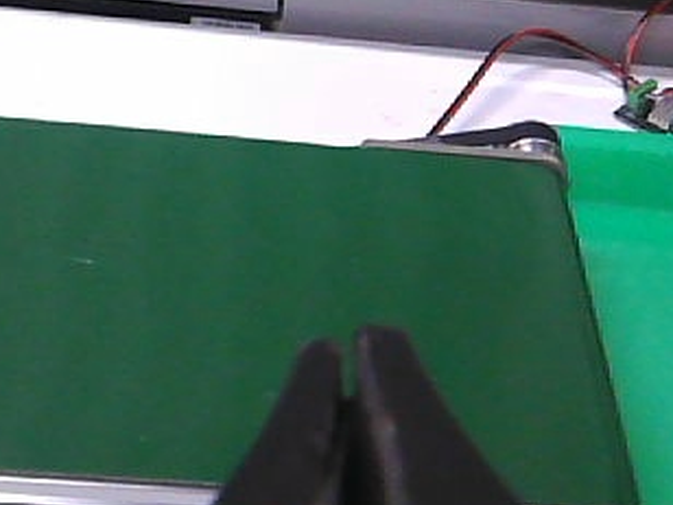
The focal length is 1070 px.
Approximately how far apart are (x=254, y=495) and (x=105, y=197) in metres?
0.297

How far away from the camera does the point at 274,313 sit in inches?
13.35

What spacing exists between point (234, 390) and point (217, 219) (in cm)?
7.2

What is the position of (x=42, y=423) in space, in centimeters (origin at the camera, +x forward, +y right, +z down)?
(30.2, -8.0, 4.6)

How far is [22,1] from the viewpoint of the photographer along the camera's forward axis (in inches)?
22.84

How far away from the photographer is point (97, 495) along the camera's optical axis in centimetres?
29.2

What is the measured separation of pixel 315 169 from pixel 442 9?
222 mm

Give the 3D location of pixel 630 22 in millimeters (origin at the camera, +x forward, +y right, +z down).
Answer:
(576, 160, -125)

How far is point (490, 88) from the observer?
0.558m

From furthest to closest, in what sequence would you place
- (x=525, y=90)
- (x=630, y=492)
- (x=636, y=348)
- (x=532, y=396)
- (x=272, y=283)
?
(x=525, y=90) → (x=636, y=348) → (x=272, y=283) → (x=532, y=396) → (x=630, y=492)

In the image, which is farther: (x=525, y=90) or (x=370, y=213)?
(x=525, y=90)

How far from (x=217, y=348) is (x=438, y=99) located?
0.262 m

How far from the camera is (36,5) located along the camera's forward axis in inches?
22.84

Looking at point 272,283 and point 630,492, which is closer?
point 630,492

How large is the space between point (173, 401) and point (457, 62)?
1.058 feet

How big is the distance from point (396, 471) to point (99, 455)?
0.735ft

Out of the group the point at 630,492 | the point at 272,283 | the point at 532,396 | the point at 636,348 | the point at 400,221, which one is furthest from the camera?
the point at 636,348

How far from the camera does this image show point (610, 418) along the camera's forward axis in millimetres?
321

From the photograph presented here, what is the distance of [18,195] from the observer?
36.4 cm

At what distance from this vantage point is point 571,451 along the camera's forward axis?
0.311 m

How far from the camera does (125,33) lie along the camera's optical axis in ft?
1.854

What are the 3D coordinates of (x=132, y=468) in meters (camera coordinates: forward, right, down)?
(0.296, -0.054, 0.057)
